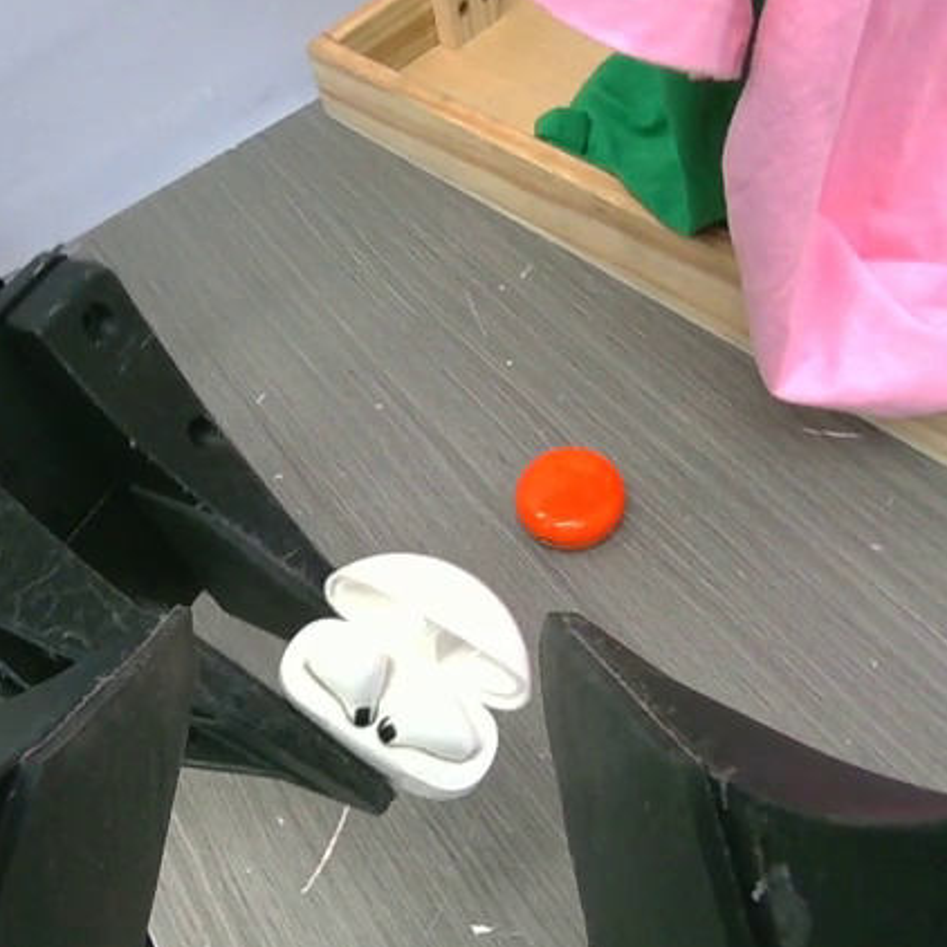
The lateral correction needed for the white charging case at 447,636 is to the right.
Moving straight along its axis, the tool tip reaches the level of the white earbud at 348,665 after 0.010 m.
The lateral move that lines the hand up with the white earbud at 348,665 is 0.004 m left.
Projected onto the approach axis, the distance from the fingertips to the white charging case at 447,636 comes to 0.013 m.
